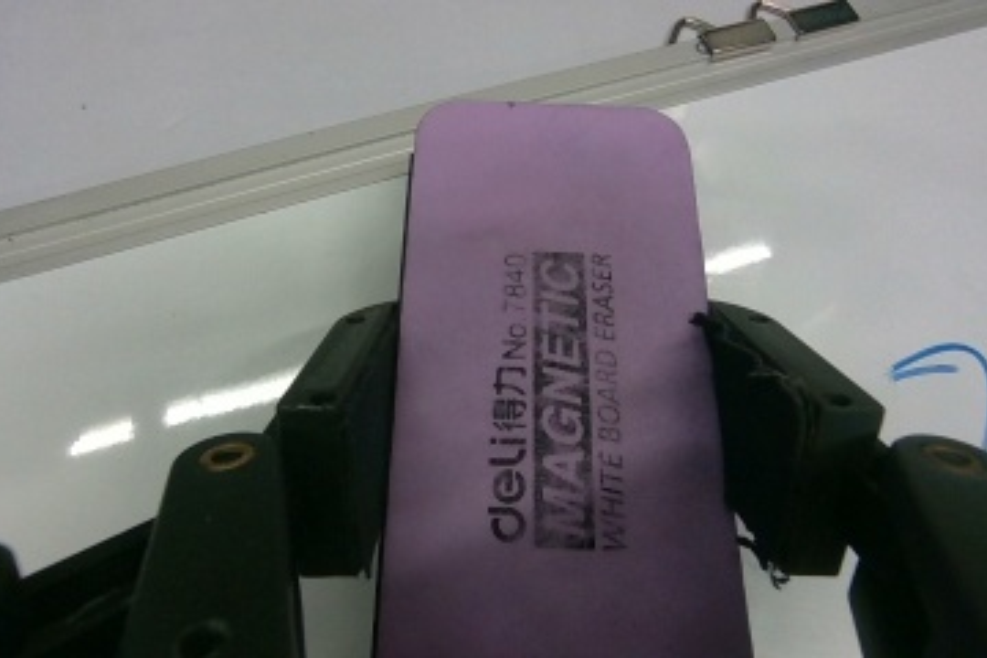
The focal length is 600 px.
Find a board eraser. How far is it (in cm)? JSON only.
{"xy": [560, 530], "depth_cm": 7.5}
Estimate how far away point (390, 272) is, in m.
0.13
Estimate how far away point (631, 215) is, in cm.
9.3
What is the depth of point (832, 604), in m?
0.10
